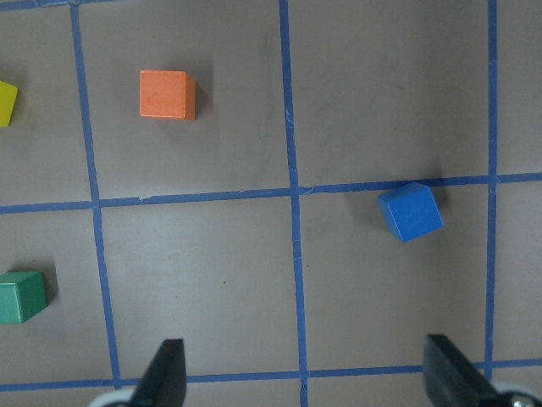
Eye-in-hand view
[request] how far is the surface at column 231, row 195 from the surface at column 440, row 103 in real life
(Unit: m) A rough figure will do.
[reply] Approximately 0.27 m
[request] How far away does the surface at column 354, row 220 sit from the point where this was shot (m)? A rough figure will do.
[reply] Approximately 0.48 m
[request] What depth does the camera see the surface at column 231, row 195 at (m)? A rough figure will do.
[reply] Approximately 0.48 m
